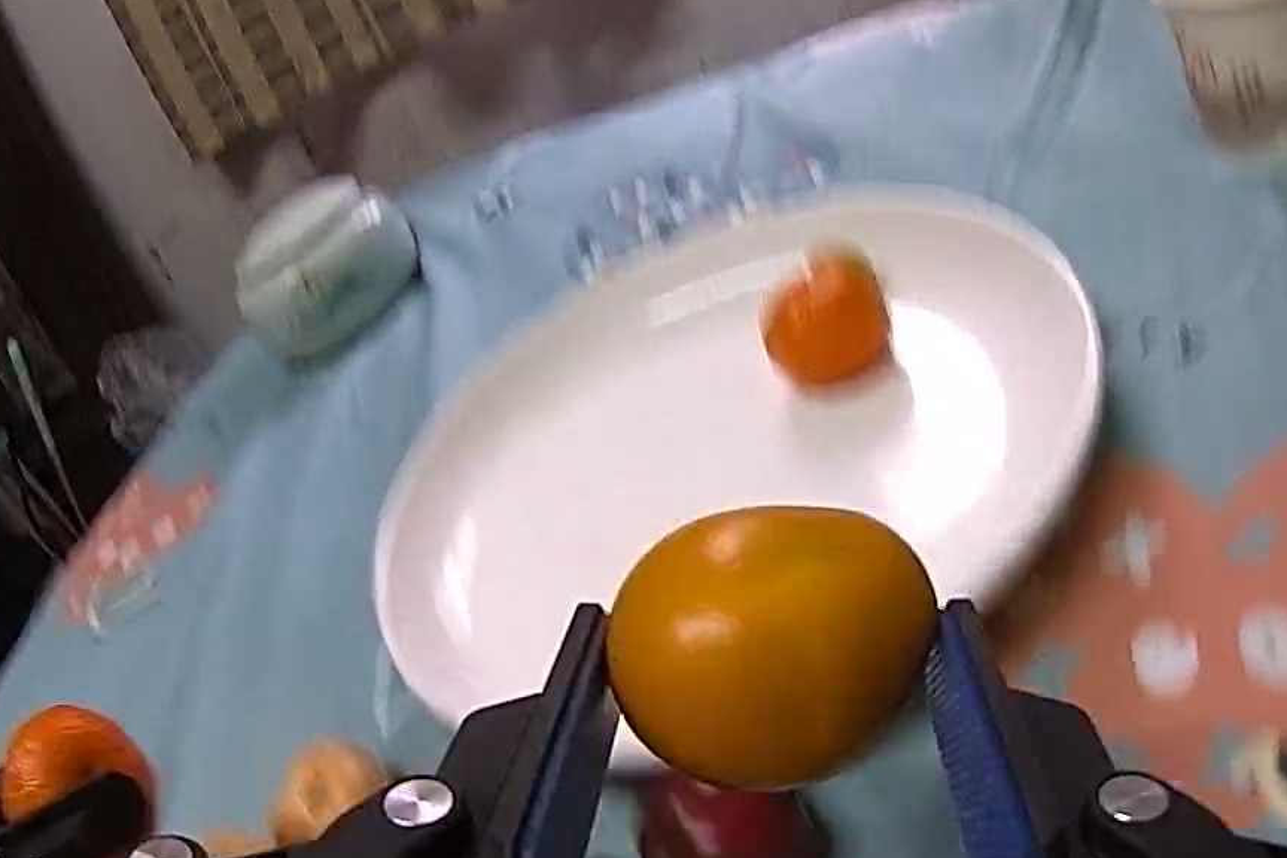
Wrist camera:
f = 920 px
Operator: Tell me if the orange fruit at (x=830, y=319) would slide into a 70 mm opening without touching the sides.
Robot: yes
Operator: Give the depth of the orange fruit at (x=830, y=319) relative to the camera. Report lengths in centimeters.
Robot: 31.5 cm
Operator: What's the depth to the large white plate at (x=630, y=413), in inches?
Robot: 14.4 in
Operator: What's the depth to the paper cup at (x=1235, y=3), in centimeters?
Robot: 29.1 cm
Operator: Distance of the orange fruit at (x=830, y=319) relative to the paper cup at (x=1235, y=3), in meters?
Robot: 0.196 m
